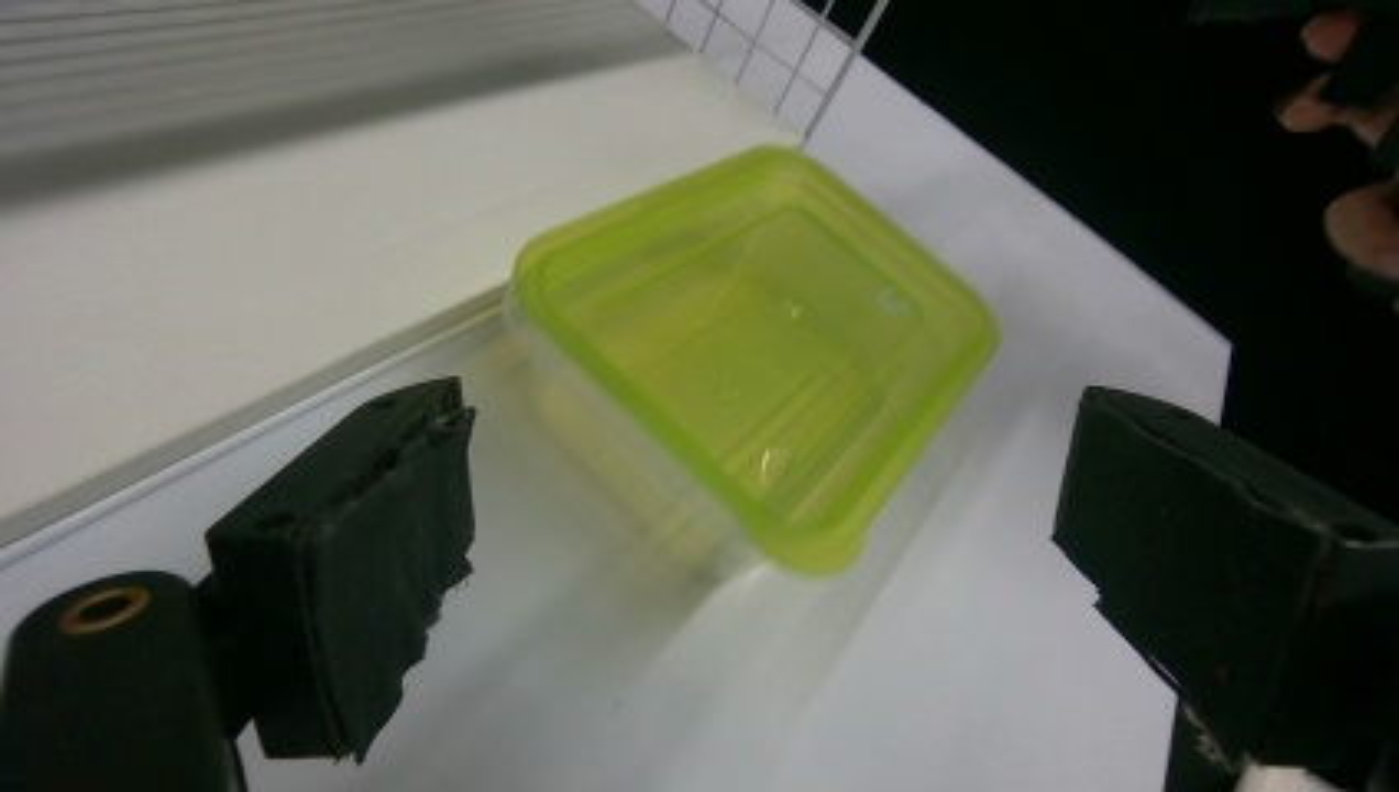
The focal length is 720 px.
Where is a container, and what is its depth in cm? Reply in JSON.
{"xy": [750, 338], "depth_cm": 26.8}
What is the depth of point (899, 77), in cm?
54.8
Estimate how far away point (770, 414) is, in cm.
25.0
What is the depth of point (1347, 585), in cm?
5.9
